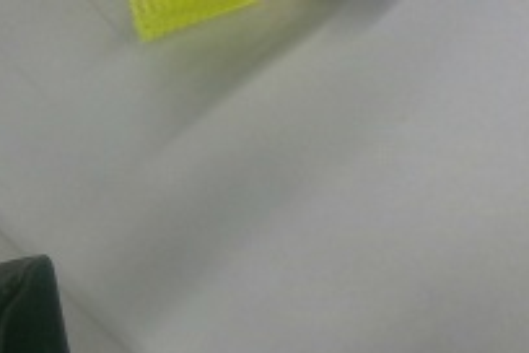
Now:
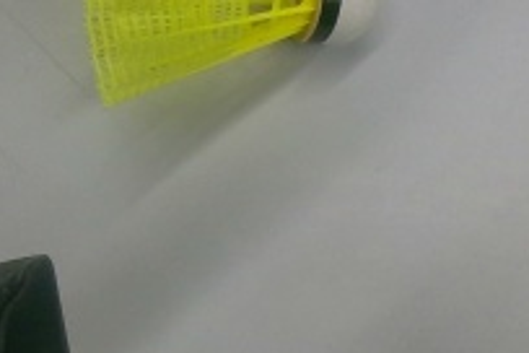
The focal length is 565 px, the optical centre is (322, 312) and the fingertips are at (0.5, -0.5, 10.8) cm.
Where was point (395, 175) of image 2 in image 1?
[420, 126]
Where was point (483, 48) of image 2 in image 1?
out of view
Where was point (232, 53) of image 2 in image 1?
out of view
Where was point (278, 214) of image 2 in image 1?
[307, 164]
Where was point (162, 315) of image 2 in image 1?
[195, 266]
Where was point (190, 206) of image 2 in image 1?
[221, 153]
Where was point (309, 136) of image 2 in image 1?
[338, 83]
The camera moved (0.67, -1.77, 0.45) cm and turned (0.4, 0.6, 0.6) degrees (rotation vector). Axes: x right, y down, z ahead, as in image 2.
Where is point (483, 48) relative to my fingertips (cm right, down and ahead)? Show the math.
In image 1: out of view, so can't triangulate
Depth by eye ≈ 19.0 cm
Right of the camera = (x - centre x) * depth / focal length = (483 - 322) * 19.0 / 565 = 5.4 cm
Down from the camera = (y - centre y) * depth / focal length = (48 - 312) * 19.0 / 565 = -8.9 cm
From the fingertips = (right, down, depth) - fingertips = (5.4, -8.9, 19.0) - (0.5, -0.5, 10.8) = (4.9, -8.4, 8.2) cm
Would the fingertips close on that exact spot? no
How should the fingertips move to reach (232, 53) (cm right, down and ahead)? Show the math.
In image 1: out of view, so can't triangulate
Depth by eye ≈ 15.0 cm
Right of the camera = (x - centre x) * depth / focal length = (232 - 322) * 15.0 / 565 = -2.4 cm
Down from the camera = (y - centre y) * depth / focal length = (53 - 312) * 15.0 / 565 = -6.9 cm
From the fingertips = (right, down, depth) - fingertips = (-2.4, -6.9, 15.0) - (0.5, -0.5, 10.8) = (-2.9, -6.4, 4.2) cm
Would the fingertips close on that exact spot? no
